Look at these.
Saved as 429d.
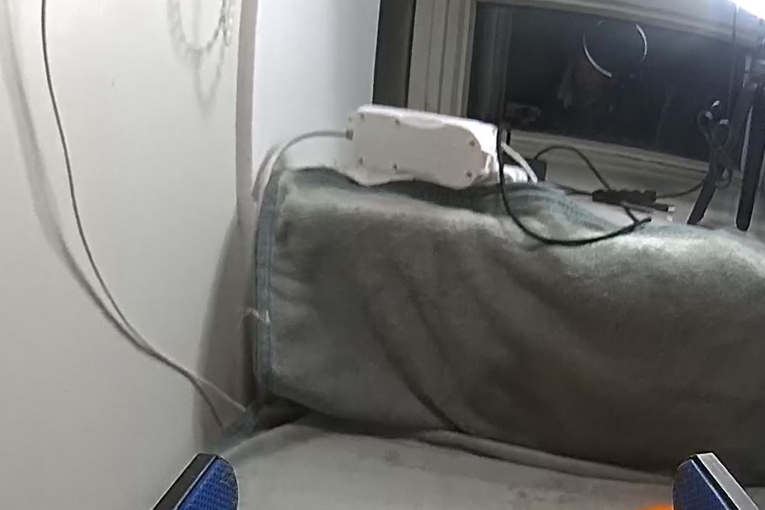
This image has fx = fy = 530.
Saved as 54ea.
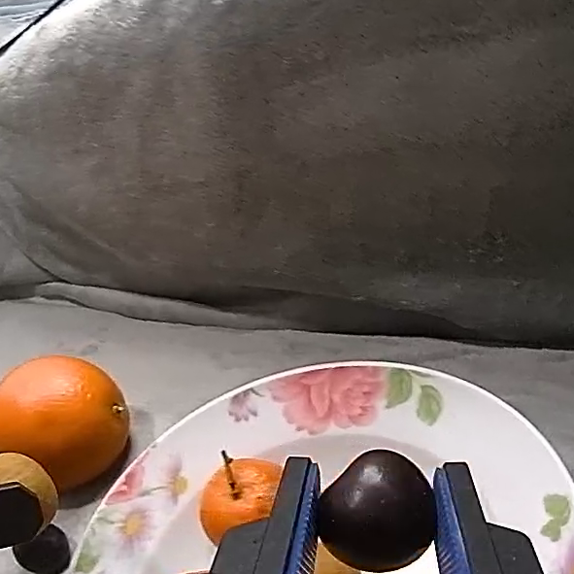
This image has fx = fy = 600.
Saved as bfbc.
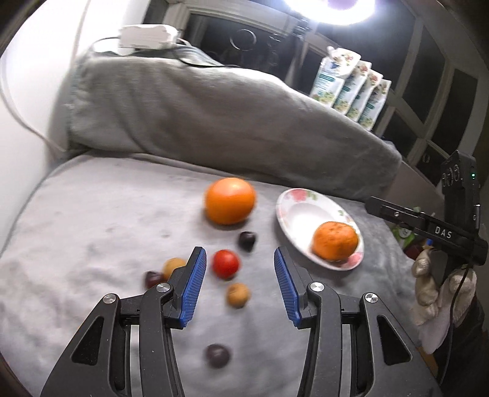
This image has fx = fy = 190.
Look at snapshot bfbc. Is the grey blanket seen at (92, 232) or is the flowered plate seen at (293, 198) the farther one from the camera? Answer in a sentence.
Of the grey blanket seen at (92, 232) and the flowered plate seen at (293, 198), the more remote from the camera is the flowered plate.

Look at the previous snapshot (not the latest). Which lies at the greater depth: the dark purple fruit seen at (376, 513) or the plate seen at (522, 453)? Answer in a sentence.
Checking the dark purple fruit seen at (376, 513) against the plate seen at (522, 453), the farther from the camera turns out to be the plate.

